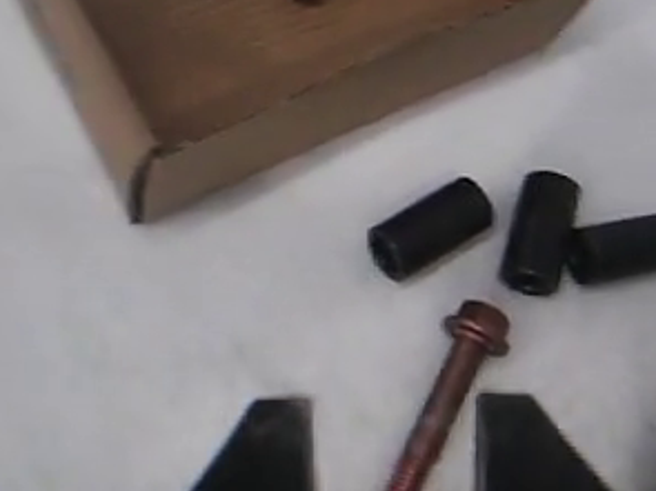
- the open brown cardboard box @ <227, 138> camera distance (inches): 10.8
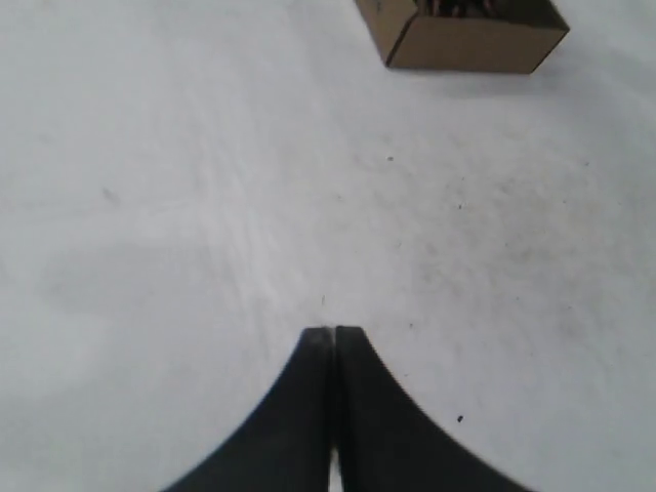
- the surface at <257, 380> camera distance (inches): 9.1
